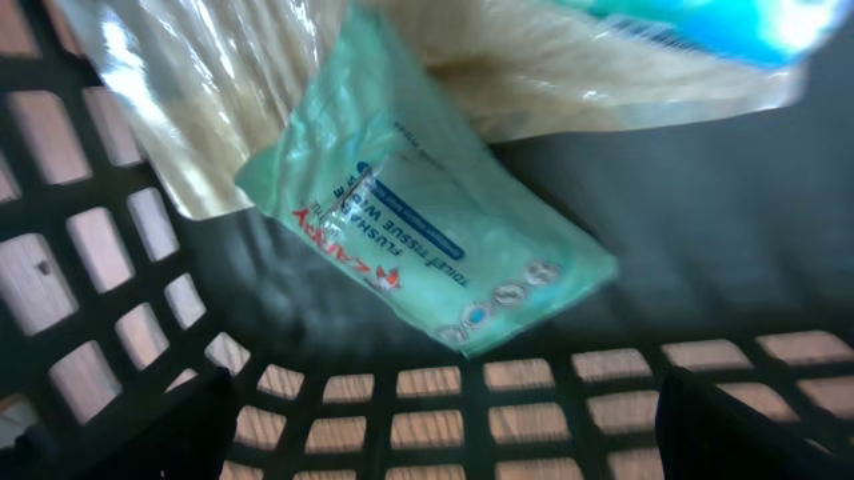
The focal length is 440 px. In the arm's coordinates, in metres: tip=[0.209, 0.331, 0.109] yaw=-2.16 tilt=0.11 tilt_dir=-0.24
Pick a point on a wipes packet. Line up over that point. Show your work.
Wipes packet: at (378, 178)
Spot straight below the gripper: (432, 280)
Gap right in the image ≈ -0.017 m
Gap up in the image ≈ 0.037 m
Image right, in the arm's axes = (cos(yaw), sin(yaw)) = (cos(-2.16), sin(-2.16)) = (-0.556, -0.831)
Image up, in the arm's axes = (-sin(yaw), cos(yaw)) = (0.831, -0.556)
Move = gap right * image right + gap up * image up = -0.017 * (-0.556, -0.831) + 0.037 * (0.831, -0.556) = (0.040, -0.006) m
Goal = tip + move = (0.209, 0.331) + (0.040, -0.006) = (0.249, 0.325) m
Length of the move = sqrt(0.040^2 + (-0.006)^2) = 0.040 m
Lined up already (within 0.02 m)? 0.040 >= 0.02, so no
